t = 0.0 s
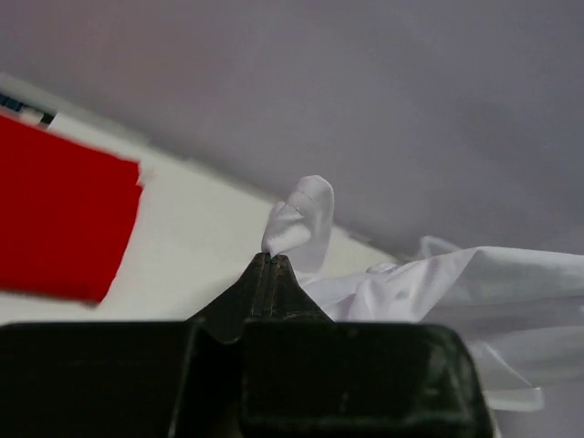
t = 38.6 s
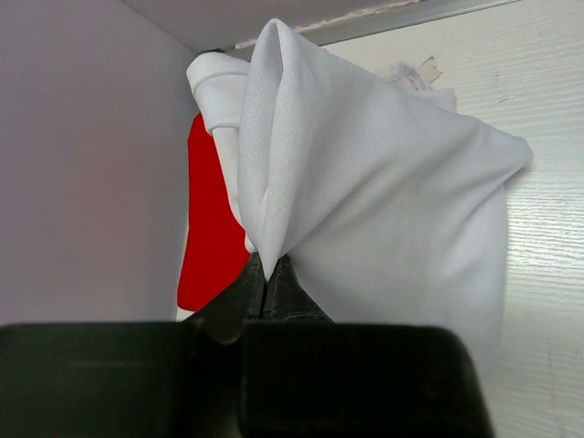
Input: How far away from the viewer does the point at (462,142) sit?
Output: 21.8 centimetres
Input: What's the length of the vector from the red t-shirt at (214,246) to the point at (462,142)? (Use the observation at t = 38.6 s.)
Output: 26.0 centimetres
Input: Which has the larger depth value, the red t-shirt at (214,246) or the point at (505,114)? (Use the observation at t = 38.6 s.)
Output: the red t-shirt at (214,246)
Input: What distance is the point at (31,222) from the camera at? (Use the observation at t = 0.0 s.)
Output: 43.0 centimetres
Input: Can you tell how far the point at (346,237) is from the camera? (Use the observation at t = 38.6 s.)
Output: 15.8 centimetres
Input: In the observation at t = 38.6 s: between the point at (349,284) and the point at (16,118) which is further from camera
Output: the point at (16,118)
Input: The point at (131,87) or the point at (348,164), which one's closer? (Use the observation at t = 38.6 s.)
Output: the point at (348,164)
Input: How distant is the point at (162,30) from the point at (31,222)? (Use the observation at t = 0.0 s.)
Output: 30.8 centimetres
